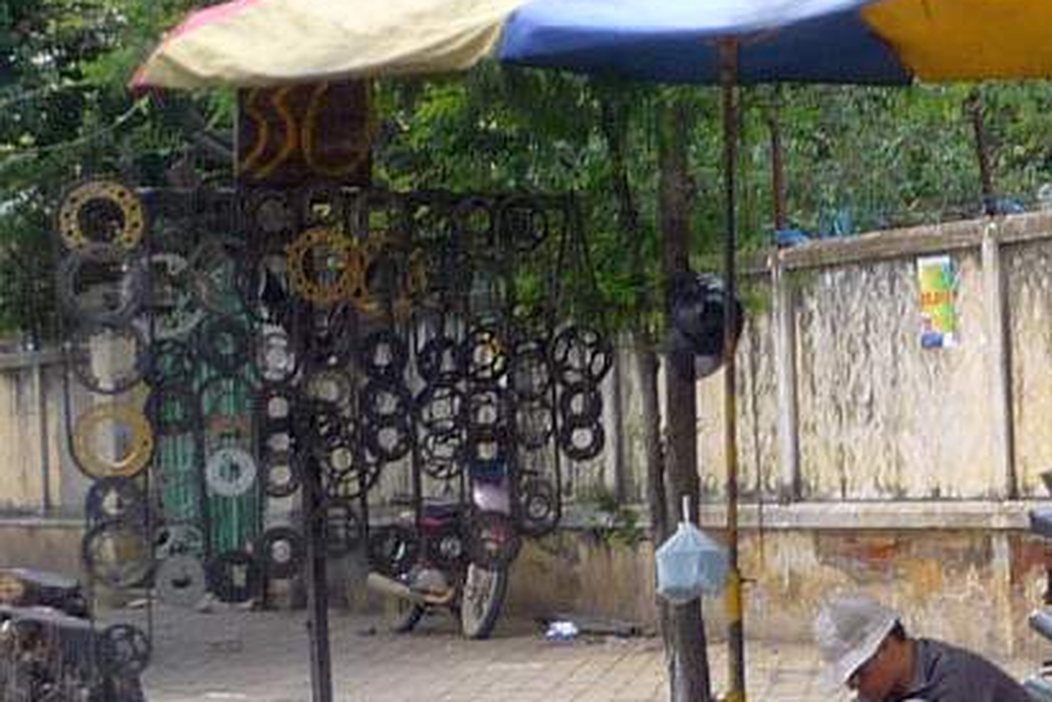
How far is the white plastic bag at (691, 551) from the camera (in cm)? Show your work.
Edges: (686, 499), (686, 602)
Actual size ~ 34.2 cm
Size in pixels = 602 - 499 = 103 px
Focal length ~ 3690 px
Distance = focal length * actual size / size in pixels = 3690 * 34.2 / 103 = 1225.2 cm
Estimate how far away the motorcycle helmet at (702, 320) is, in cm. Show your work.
Edges: (705, 274), (705, 378)
Actual size ~ 36.5 cm
Size in pixels = 378 - 274 = 104 px
Distance = focal length * actual size / size in pixels = 3690 * 36.5 / 104 = 1295.0 cm
